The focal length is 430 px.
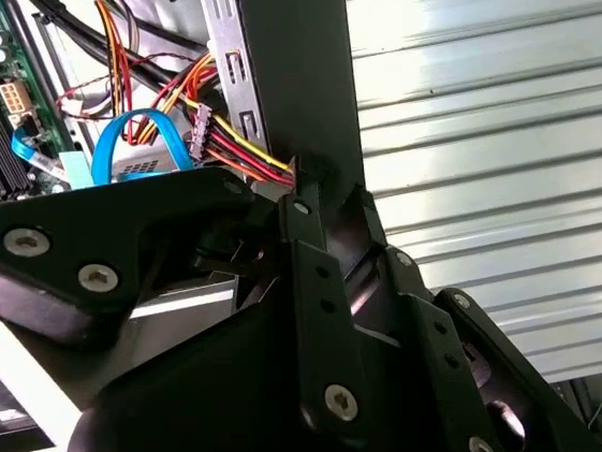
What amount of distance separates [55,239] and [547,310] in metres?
0.506

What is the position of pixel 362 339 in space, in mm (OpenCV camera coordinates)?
(13, 24, 90)

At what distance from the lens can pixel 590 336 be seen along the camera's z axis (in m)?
0.484

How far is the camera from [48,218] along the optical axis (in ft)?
0.241

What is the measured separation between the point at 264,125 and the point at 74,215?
10.0 cm

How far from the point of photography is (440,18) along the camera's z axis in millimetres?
311

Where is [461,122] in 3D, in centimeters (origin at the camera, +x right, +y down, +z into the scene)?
(13.3, -8.5, 35.2)

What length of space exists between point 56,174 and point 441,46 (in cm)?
28.8

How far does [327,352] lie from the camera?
7.3 cm

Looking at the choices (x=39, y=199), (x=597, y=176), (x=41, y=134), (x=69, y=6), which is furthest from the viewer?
(x=597, y=176)

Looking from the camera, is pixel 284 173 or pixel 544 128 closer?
pixel 284 173

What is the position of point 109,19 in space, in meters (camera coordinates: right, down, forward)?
(-0.105, -0.113, 0.230)

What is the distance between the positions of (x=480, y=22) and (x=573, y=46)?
0.082m

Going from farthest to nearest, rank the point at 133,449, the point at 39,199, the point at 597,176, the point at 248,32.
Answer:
1. the point at 597,176
2. the point at 248,32
3. the point at 39,199
4. the point at 133,449

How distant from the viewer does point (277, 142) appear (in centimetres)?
16.5

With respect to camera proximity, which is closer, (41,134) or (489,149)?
(41,134)

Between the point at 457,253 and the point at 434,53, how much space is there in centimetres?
19.1

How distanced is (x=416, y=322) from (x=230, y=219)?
0.051 metres

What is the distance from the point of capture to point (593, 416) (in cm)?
64.5

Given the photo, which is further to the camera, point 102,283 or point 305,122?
point 305,122

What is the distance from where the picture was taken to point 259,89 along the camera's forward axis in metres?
0.156

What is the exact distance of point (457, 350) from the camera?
0.090 meters

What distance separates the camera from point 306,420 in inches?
2.39
